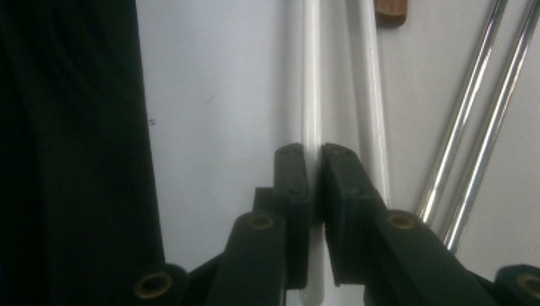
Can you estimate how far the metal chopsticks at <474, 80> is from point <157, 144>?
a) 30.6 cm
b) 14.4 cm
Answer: b)
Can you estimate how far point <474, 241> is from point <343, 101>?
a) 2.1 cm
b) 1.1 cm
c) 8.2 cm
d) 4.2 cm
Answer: c)
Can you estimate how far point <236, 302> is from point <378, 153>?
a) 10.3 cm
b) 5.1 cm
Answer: a)
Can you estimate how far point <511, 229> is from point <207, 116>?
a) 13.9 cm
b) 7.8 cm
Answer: a)
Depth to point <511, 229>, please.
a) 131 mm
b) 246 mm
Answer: a)
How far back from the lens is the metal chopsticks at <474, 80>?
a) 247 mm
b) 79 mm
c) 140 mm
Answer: c)
